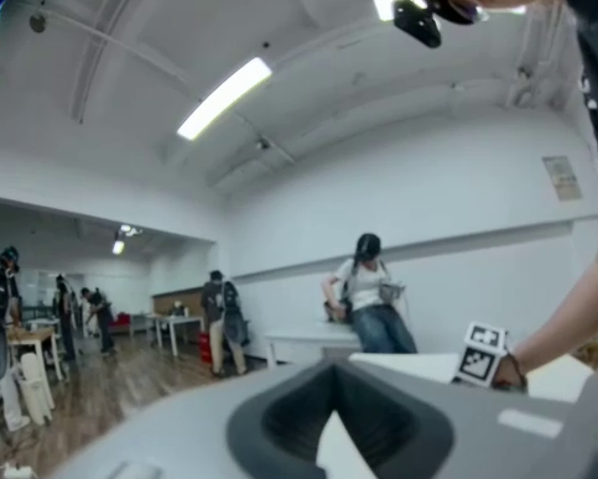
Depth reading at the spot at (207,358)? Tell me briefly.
The camera is 2.78m from the spot at (207,358).
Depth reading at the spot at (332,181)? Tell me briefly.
The camera is 2.44m from the spot at (332,181).
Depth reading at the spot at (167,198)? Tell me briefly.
The camera is 2.74m from the spot at (167,198).
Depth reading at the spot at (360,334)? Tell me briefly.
The camera is 0.94m from the spot at (360,334).
